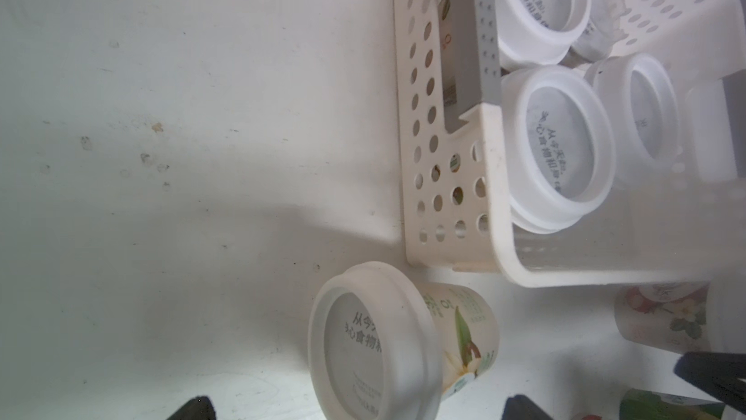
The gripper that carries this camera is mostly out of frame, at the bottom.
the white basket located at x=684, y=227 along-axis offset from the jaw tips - 18.1 centimeters
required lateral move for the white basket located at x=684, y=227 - Right
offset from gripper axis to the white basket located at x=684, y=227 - 28.7 centimeters to the right, 2.6 centimeters down
